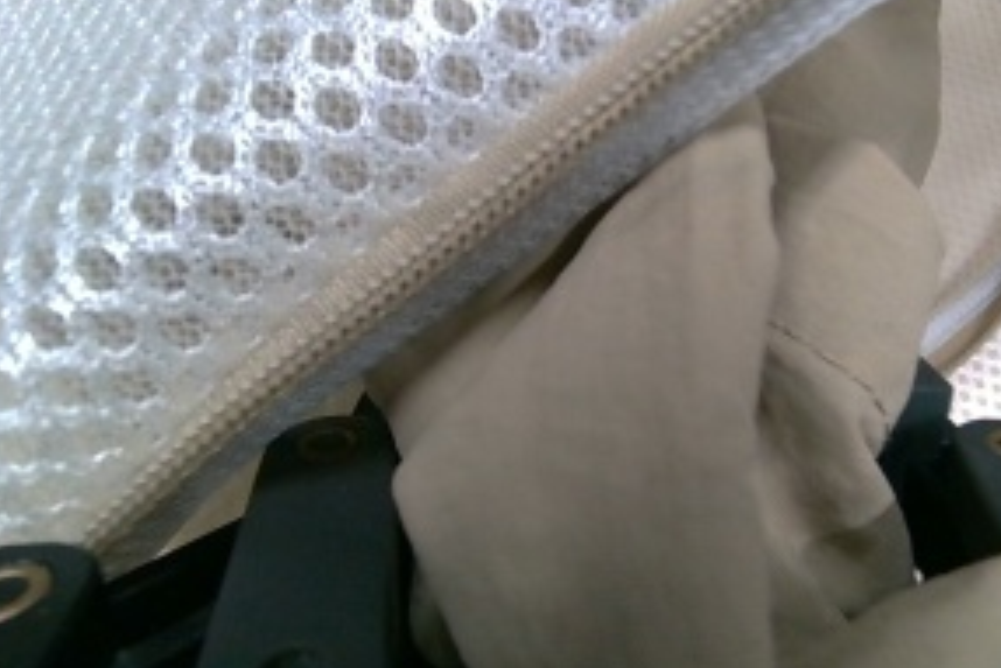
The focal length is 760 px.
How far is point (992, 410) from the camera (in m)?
0.176
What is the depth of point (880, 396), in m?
0.068
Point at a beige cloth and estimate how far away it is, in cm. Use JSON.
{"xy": [642, 410], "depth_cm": 6.2}
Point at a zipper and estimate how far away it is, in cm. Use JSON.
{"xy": [484, 211], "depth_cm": 6.9}
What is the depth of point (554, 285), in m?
0.074
